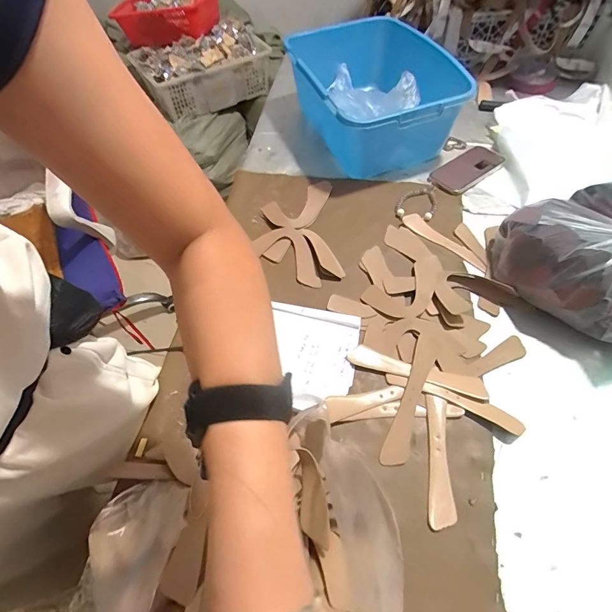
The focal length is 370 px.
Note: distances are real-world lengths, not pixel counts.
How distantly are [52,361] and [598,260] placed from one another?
63.1 cm

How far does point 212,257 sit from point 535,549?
0.488 metres

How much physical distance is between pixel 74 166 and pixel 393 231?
0.565m

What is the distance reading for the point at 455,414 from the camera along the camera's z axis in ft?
1.671

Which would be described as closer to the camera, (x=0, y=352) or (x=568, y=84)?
(x=0, y=352)

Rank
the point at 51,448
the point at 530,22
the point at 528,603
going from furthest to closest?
the point at 530,22, the point at 528,603, the point at 51,448

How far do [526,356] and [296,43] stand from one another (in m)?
0.742

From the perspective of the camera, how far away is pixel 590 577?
1.362ft

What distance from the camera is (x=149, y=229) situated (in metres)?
0.232

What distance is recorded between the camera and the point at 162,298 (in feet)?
4.545

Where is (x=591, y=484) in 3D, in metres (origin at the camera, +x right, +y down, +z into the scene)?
(0.356, 0.223, 0.464)

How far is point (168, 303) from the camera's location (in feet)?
4.614

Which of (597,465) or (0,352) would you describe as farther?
(597,465)

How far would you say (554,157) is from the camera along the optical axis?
0.825 meters

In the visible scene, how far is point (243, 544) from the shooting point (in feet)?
0.642

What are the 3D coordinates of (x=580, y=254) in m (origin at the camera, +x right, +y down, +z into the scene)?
(0.358, -0.067, 0.485)

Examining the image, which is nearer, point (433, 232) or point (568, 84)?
point (433, 232)

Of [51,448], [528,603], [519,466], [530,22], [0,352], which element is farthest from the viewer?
[530,22]

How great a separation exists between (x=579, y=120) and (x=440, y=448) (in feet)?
2.594

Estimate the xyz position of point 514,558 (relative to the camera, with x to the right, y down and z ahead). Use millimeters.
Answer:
(239, 290, 426)

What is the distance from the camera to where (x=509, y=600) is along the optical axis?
407mm

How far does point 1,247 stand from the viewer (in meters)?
0.326

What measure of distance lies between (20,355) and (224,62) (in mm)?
1507
